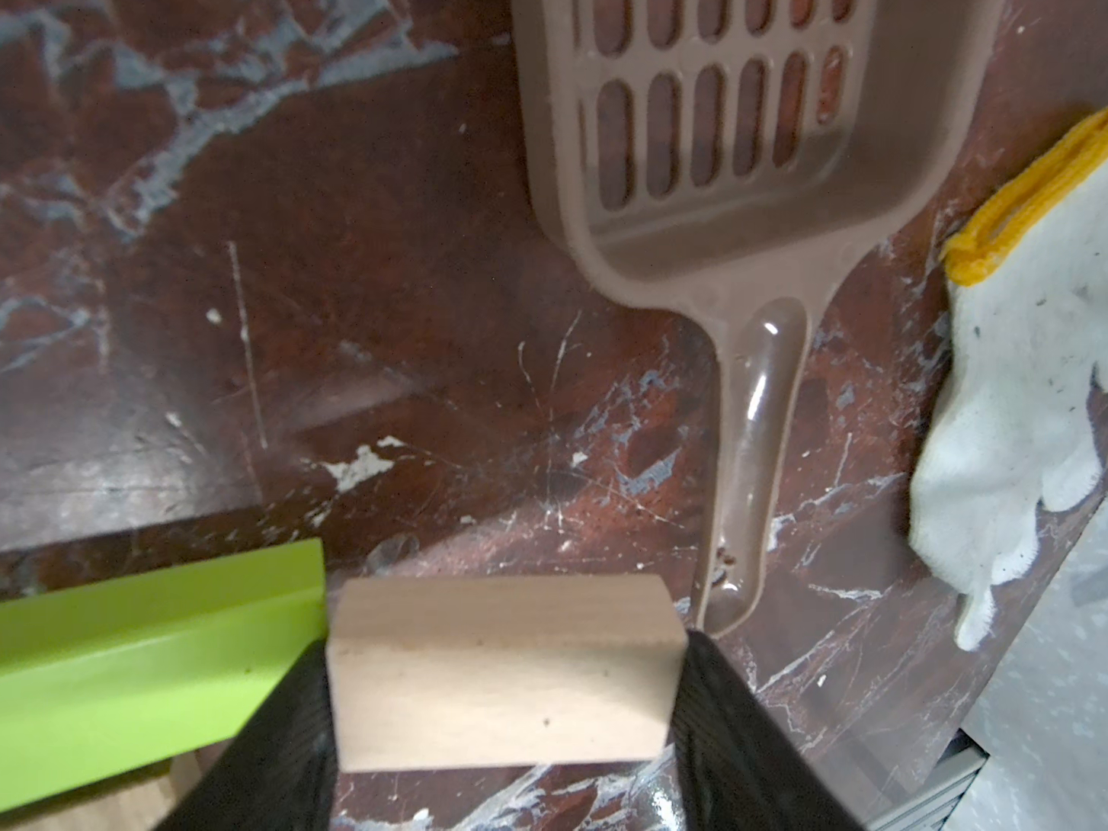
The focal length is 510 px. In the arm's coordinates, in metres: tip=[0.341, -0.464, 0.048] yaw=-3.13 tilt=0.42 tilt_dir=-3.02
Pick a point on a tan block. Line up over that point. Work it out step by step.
Tan block: at (504, 669)
Spot straight below the gripper: (508, 661)
Error right in the image ~ -0.004 m
Error up in the image ~ 0.009 m
Image right, in the arm's axes = (cos(yaw), sin(yaw)) = (cos(-3.13), sin(-3.13)) = (-1.000, -0.012)
Image up, in the arm's axes = (-sin(yaw), cos(yaw)) = (0.012, -1.000)
Move = error right * image right + error up * image up = -0.004 * (-1.000, -0.012) + 0.009 * (0.012, -1.000) = (0.004, -0.009) m
New position = tip + move = (0.341, -0.464) + (0.004, -0.009) = (0.345, -0.473) m
Distance to move = sqrt(0.004**2 + (-0.009)**2) = 0.010 m
Lined up before moving (within 0.02 m)? 0.010 < 0.02, so yes
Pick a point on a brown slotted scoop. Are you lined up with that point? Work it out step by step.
Brown slotted scoop: at (729, 115)
Spot straight below the gripper: (508, 661)
Error right in the image ~ 0.061 m
Error up in the image ~ 0.087 m
Image right, in the arm's axes = (cos(yaw), sin(yaw)) = (cos(-3.13), sin(-3.13)) = (-1.000, -0.012)
Image up, in the arm's axes = (-sin(yaw), cos(yaw)) = (0.012, -1.000)
Move = error right * image right + error up * image up = 0.061 * (-1.000, -0.012) + 0.087 * (0.012, -1.000) = (-0.060, -0.088) m
New position = tip + move = (0.341, -0.464) + (-0.060, -0.088) = (0.281, -0.552) m
Distance to move = sqrt((-0.060)**2 + (-0.088)**2) = 0.107 m
Lined up (within 0.02 m)? 0.107 >= 0.02, so no
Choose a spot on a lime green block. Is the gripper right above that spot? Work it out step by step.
Lime green block: at (97, 669)
Spot straight below the gripper: (508, 661)
Error right in the image ~ -0.064 m
Error up in the image ~ 0.011 m
Image right, in the arm's axes = (cos(yaw), sin(yaw)) = (cos(-3.13), sin(-3.13)) = (-1.000, -0.012)
Image up, in the arm's axes = (-sin(yaw), cos(yaw)) = (0.012, -1.000)
Move = error right * image right + error up * image up = -0.064 * (-1.000, -0.012) + 0.011 * (0.012, -1.000) = (0.064, -0.010) m
New position = tip + move = (0.341, -0.464) + (0.064, -0.010) = (0.405, -0.474) m
Distance to move = sqrt(0.064**2 + (-0.010)**2) = 0.065 m
Lined up (within 0.02 m)? 0.065 >= 0.02, so no
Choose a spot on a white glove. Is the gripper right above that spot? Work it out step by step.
White glove: at (1047, 359)
Spot straight below the gripper: (508, 661)
Error right in the image ~ 0.205 m
Error up in the image ~ 0.018 m
Image right, in the arm's axes = (cos(yaw), sin(yaw)) = (cos(-3.13), sin(-3.13)) = (-1.000, -0.012)
Image up, in the arm's axes = (-sin(yaw), cos(yaw)) = (0.012, -1.000)
Move = error right * image right + error up * image up = 0.205 * (-1.000, -0.012) + 0.018 * (0.012, -1.000) = (-0.205, -0.020) m
New position = tip + move = (0.341, -0.464) + (-0.205, -0.020) = (0.136, -0.484) m
Distance to move = sqrt((-0.205)**2 + (-0.020)**2) = 0.206 m
Lined up (within 0.02 m)? 0.206 >= 0.02, so no
